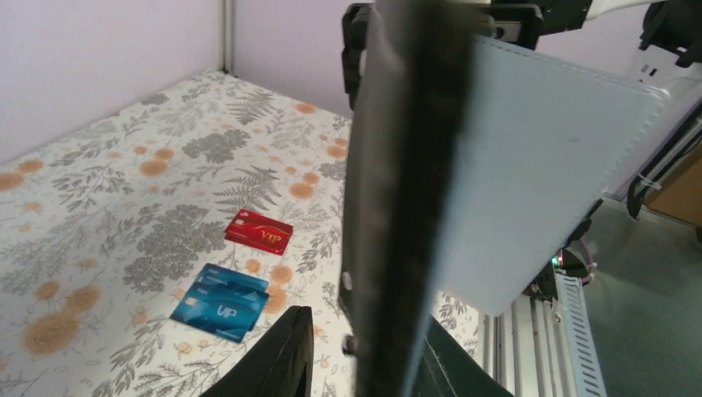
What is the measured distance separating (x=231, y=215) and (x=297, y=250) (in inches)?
4.51

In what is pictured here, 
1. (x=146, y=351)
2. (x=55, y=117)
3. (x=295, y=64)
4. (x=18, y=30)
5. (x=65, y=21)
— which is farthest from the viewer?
(x=295, y=64)

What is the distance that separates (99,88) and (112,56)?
0.058m

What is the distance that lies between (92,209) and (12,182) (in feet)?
0.392

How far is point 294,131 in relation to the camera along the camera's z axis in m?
0.744

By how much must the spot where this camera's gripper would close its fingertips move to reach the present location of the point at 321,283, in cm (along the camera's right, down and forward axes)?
(-4.3, 8.0, 38.3)

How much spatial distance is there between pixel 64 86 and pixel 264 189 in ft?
1.134

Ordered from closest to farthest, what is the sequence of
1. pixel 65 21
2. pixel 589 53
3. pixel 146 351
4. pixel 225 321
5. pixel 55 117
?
pixel 146 351
pixel 225 321
pixel 65 21
pixel 55 117
pixel 589 53

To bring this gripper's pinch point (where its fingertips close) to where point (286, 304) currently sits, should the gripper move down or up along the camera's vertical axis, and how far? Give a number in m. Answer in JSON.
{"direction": "down", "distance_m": 0.098}

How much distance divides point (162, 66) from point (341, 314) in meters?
0.630

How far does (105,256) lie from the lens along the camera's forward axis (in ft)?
1.429

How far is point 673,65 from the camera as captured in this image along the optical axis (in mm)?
382

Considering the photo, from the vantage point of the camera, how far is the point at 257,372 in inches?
2.38

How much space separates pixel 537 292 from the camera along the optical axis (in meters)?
0.536

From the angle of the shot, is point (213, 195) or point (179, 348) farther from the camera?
point (213, 195)

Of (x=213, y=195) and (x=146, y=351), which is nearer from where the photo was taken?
(x=146, y=351)

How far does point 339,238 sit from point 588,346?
37.7 centimetres

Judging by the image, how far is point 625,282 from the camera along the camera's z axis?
0.606 meters

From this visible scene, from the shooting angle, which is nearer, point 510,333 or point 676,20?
point 676,20

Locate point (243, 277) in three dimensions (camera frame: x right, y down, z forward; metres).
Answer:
(-0.139, 0.102, 0.456)

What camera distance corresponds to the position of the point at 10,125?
502 millimetres

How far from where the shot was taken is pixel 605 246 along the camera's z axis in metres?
0.668

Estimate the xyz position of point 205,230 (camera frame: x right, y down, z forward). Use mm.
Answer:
(-206, 46, 502)

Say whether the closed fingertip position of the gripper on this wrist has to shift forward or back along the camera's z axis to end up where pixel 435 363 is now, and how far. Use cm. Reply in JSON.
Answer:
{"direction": "back", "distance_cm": 3.0}

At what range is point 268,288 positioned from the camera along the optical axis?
45.4 centimetres

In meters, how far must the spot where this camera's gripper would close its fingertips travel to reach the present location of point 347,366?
0.343

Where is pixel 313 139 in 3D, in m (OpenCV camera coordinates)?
(-0.080, -0.119, 0.734)
